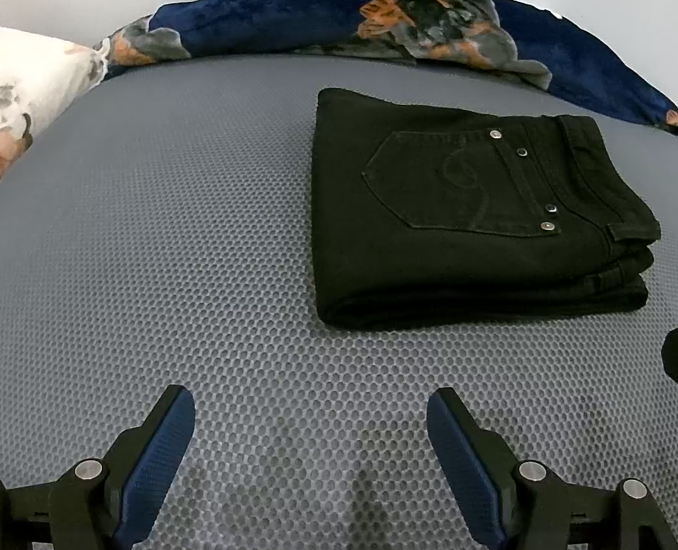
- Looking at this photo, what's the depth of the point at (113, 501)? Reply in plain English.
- 6.1cm, roughly.
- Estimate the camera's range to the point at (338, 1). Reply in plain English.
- It's 43.6cm away.
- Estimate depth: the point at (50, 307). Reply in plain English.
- It's roughly 23.0cm from the lens.
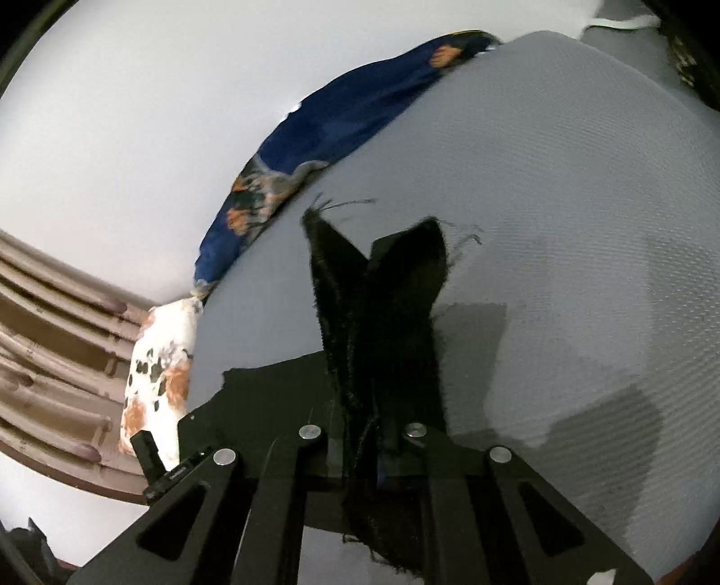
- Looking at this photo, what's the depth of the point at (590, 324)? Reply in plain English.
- 12.9cm, roughly.
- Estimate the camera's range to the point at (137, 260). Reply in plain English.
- It's 82.2cm away.
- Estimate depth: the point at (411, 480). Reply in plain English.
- It's roughly 6.2cm from the lens.
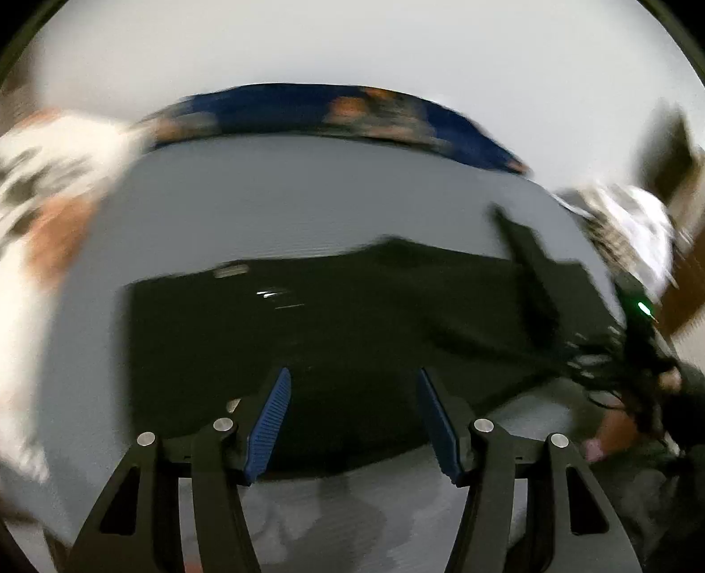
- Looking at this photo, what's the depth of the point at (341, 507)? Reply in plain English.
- 15.7cm, roughly.
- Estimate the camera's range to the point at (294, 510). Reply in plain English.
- It's 14.9cm away.
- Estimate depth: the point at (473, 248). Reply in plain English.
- It's roughly 35.9cm from the lens.
